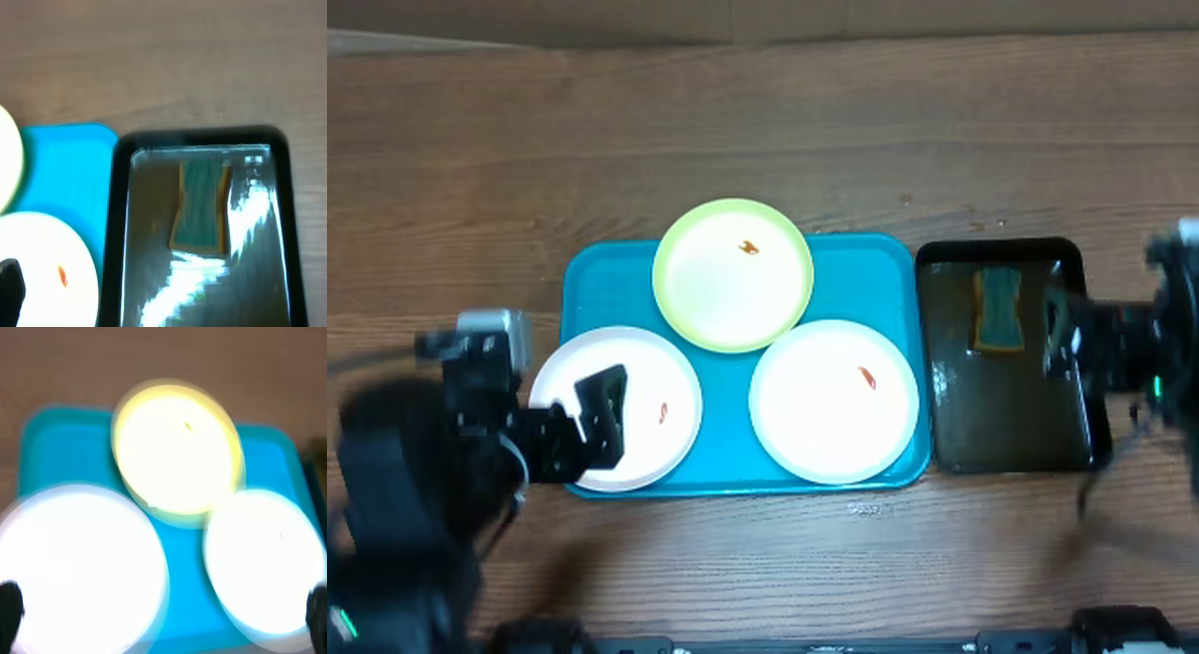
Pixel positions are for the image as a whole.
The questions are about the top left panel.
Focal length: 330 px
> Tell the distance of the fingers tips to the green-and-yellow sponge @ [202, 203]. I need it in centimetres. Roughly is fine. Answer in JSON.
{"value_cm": 28}
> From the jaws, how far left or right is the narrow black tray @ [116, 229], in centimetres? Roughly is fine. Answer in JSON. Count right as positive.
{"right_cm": -7}
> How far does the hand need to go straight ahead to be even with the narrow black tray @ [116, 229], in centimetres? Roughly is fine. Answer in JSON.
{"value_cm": 22}
